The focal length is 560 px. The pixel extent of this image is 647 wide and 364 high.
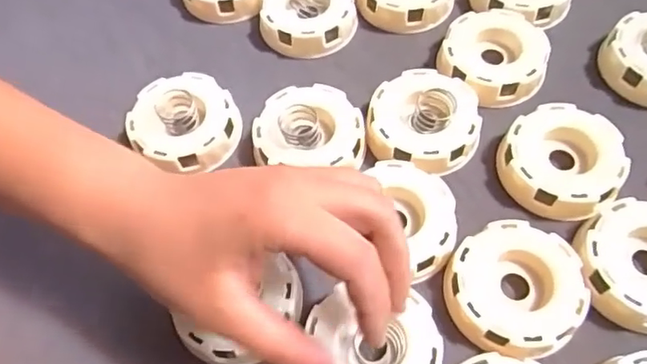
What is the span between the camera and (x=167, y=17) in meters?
0.413

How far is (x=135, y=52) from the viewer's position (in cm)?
39.7

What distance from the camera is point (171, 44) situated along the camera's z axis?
1.305ft

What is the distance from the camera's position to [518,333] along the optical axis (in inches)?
10.43

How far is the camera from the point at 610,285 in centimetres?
27.5

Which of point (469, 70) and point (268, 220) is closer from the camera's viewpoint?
point (268, 220)

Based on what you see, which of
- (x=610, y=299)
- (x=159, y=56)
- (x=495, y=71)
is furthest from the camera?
(x=159, y=56)

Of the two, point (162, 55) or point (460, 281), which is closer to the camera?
point (460, 281)

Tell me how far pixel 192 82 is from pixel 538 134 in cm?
21.1

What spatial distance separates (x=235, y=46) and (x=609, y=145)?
0.809ft

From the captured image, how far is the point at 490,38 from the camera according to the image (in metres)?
0.366

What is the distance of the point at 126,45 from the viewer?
15.77 inches

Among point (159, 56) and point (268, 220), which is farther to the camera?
point (159, 56)

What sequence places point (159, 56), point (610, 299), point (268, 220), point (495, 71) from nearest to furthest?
point (268, 220)
point (610, 299)
point (495, 71)
point (159, 56)

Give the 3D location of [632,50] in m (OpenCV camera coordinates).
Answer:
(0.190, -0.081, 0.347)

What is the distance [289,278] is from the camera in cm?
28.4

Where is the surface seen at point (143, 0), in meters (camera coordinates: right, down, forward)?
(-0.138, -0.139, 0.425)

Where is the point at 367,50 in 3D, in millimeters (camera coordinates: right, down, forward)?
(31, -91, 388)

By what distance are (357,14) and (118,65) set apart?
0.174m

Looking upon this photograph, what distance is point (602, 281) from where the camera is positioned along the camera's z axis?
277 mm

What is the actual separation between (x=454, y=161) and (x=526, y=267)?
7.4cm

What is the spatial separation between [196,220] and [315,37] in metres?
0.193

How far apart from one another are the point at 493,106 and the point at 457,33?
54 mm
